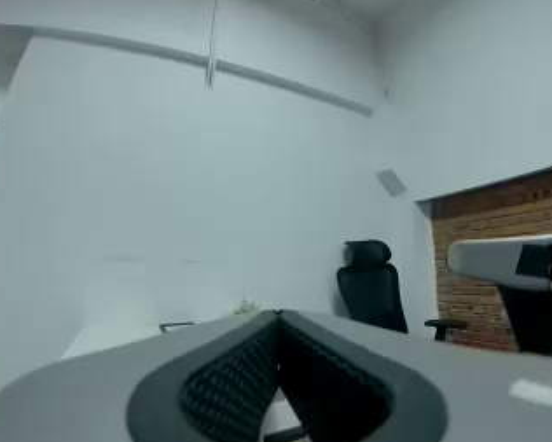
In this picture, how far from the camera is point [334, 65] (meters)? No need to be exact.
1.73 meters

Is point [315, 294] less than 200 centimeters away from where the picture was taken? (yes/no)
yes

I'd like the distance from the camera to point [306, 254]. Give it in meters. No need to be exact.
1.46 meters

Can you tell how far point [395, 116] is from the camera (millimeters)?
1885 millimeters

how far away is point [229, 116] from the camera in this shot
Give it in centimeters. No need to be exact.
134 centimeters

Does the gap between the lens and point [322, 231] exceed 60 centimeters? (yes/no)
yes

